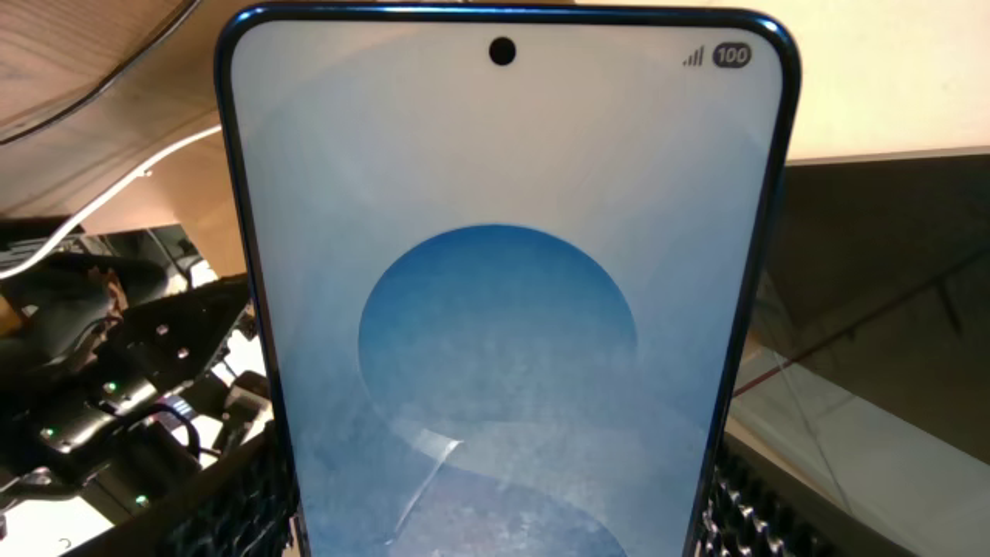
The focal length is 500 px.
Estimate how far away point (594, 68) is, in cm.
6.4
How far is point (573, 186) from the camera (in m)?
0.070
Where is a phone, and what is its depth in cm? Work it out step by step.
Pixel: (506, 161)
Edges: (252, 280), (755, 280)
Size in the image = 755 - 252 = 503 px
Real size ≈ 7.6 cm
Distance from the camera = focal length × real size / size in the image = 500 × 7.6 / 503 = 7.6 cm
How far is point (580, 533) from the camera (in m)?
0.093
